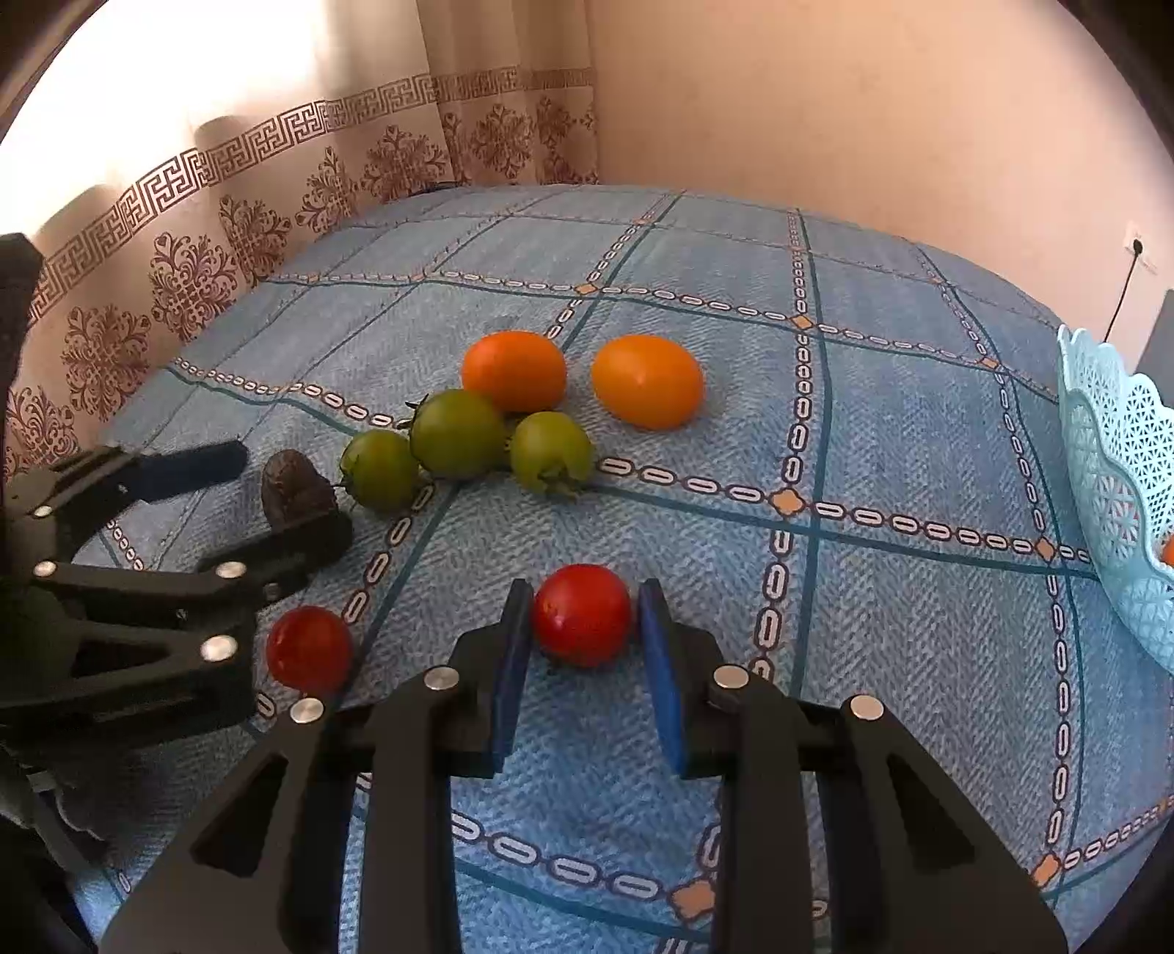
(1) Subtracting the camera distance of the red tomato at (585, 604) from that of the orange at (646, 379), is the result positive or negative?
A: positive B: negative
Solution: A
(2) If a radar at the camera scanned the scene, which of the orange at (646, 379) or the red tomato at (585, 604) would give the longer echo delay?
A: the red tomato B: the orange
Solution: B
